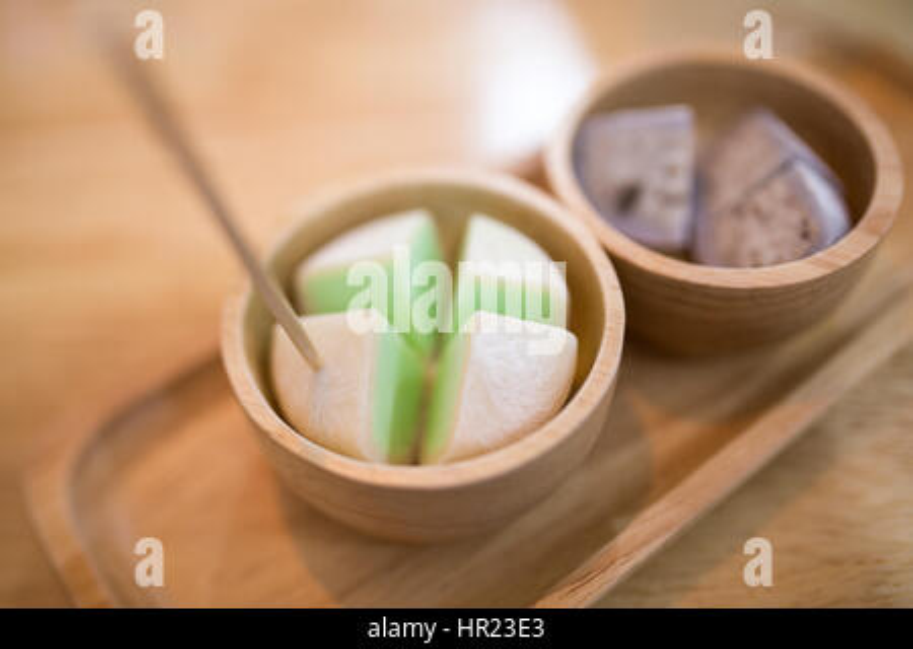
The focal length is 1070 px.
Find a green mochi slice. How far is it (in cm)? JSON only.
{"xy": [382, 286], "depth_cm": 31.3}
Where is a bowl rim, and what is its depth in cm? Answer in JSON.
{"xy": [469, 465], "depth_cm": 26.7}
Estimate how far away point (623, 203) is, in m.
0.34
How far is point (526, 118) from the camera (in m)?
0.43
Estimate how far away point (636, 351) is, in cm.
34.5
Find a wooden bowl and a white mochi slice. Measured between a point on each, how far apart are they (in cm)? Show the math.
Wooden bowl: at (465, 479), depth ≈ 26.4 cm
White mochi slice: at (496, 386), depth ≈ 28.3 cm
Offset in the image plane ≈ 2.3 cm
Depth offset = 28.3 - 26.4 = 1.9 cm
Total distance = sqrt(offset in the image plane^2 + depth offset^2) = sqrt(2.3^2 + 1.9^2) = 3.0 cm
